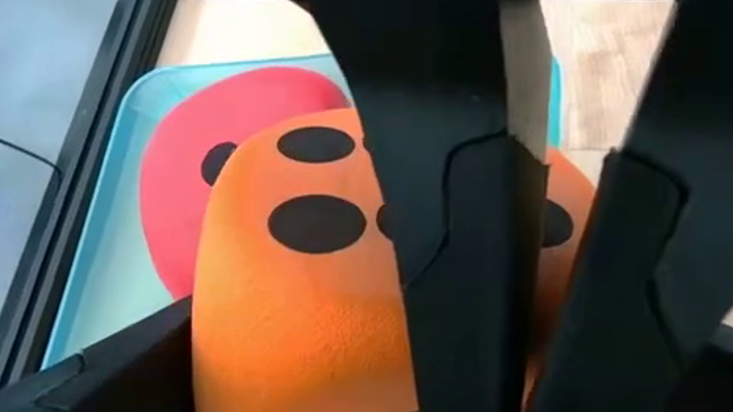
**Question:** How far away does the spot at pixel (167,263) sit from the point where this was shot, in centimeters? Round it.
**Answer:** 17 cm

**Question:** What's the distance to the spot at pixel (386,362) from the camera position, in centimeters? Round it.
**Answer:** 7 cm

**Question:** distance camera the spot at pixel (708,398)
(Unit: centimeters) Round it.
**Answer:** 8 cm

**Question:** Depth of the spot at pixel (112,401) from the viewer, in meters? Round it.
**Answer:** 0.07 m

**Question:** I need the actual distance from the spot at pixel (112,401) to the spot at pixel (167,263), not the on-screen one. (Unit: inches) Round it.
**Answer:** 4 in

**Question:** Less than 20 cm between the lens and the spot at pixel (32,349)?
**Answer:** No

